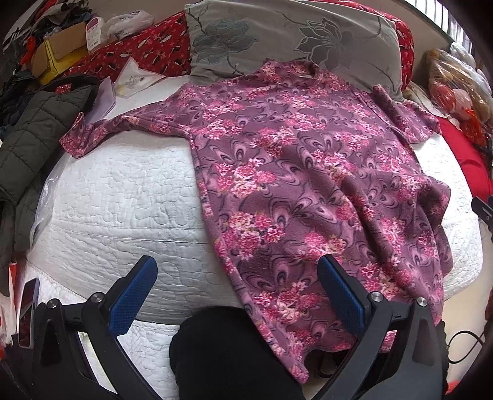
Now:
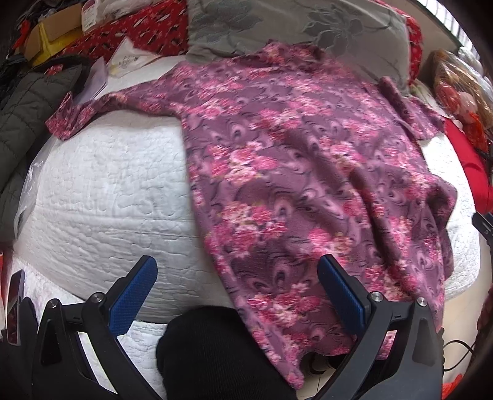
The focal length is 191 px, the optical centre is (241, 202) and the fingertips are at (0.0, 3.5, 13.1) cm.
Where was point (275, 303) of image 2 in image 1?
[278, 301]
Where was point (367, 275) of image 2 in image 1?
[362, 273]
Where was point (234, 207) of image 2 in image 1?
[239, 217]
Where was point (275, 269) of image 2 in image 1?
[276, 269]
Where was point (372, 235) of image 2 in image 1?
[365, 236]
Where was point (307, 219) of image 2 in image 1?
[303, 224]
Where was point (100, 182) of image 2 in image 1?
[118, 197]
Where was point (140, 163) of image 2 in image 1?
[154, 180]
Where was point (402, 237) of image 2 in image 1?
[395, 237]
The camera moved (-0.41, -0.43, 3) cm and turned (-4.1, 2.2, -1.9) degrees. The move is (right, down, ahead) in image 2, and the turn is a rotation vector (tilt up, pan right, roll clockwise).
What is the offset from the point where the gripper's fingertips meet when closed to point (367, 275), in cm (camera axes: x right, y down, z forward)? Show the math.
Match in image 1: (362, 273)
Lens distortion: too large to triangulate
Estimated depth ≈ 16.9 cm
Right of the camera ≈ 14.3 cm
Down from the camera ≈ 8.3 cm
Offset = (right, down, depth) - fingertips = (14.3, 8.3, 16.9) - (0.0, 3.5, 13.1) = (14.3, 4.8, 3.8) cm
Between the fingers? no
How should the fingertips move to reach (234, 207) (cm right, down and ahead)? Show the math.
Match in image 1: (239, 217)
Lens distortion: small
With the camera's turn undone = (239, 217) rotated by (4.1, -2.2, 1.9) degrees = (231, 203)
Disparity in y = 203 - 207 = -4 px, too small to triangulate
Estimated depth ≈ 19.1 cm
Right of the camera = (x - centre x) × depth / focal length = (234 - 241) × 19.1 / 191 = -0.7 cm
Down from the camera = (y - centre y) × depth / focal length = (207 - 202) × 19.1 / 191 = 0.5 cm
Offset = (right, down, depth) - fingertips = (-0.7, 0.5, 19.1) - (0.0, 3.5, 13.1) = (-0.7, -3.0, 6.0) cm
Between the fingers? no
